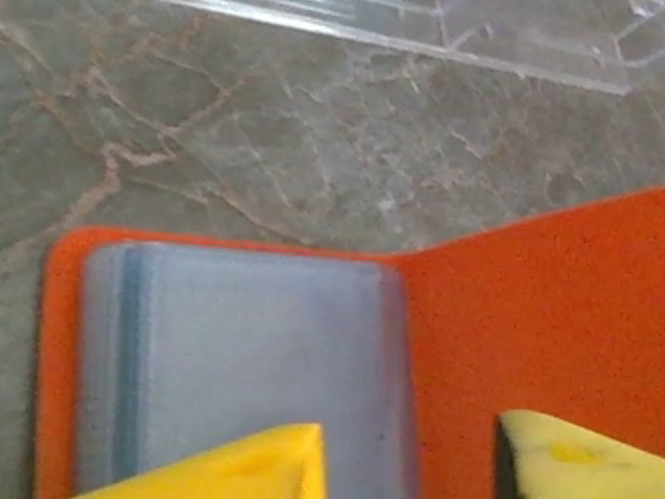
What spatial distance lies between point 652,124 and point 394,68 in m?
0.133

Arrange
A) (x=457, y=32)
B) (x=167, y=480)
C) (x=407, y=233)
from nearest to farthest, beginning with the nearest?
(x=167, y=480)
(x=407, y=233)
(x=457, y=32)

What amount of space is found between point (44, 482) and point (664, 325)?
9.8cm

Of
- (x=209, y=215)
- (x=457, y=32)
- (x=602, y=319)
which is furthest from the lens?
(x=457, y=32)

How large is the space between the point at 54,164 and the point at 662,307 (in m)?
0.104

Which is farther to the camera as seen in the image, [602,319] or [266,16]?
[266,16]

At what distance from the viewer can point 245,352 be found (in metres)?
0.139

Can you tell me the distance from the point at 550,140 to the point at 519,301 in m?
0.115

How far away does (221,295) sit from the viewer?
13.8 centimetres

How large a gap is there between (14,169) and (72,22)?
31 mm

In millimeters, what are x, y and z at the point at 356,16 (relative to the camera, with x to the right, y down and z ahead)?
(6, -58, 192)

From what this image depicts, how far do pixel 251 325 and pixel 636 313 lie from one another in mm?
65

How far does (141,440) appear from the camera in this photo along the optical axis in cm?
12.5

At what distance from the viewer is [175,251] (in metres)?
0.135

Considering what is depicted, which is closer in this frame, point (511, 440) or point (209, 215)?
point (511, 440)

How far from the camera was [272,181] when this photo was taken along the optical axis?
0.168 metres

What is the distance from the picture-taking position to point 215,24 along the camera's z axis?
0.167m

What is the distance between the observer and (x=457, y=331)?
0.493 ft

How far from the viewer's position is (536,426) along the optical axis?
3.42 inches

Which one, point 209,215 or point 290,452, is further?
point 209,215

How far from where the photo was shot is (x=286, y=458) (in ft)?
0.271

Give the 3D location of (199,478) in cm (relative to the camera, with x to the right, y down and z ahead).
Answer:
(-1.3, 2.2, 7.9)

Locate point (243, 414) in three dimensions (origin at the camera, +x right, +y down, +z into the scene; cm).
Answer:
(-1.5, 2.7, 13.6)
